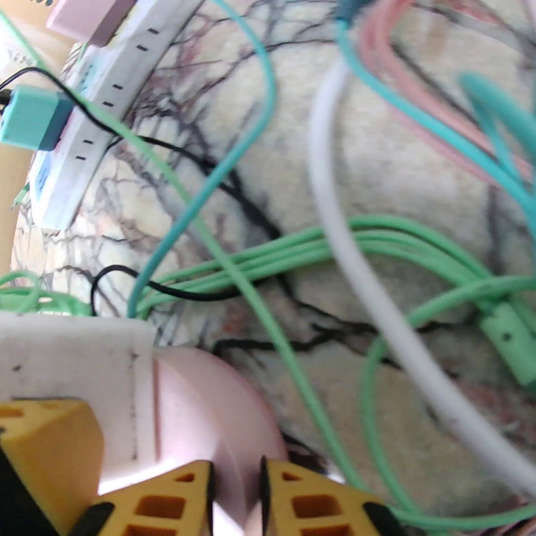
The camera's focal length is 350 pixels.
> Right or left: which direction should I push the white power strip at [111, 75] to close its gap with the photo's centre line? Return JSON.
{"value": "right"}
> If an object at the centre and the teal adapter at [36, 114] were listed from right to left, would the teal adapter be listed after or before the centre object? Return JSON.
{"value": "after"}
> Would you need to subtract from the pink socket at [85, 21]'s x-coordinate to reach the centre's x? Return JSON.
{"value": "no"}
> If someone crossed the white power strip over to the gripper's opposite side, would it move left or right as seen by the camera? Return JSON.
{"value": "right"}
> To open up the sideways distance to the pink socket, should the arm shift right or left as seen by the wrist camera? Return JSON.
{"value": "right"}
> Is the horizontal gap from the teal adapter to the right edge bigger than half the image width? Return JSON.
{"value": "yes"}
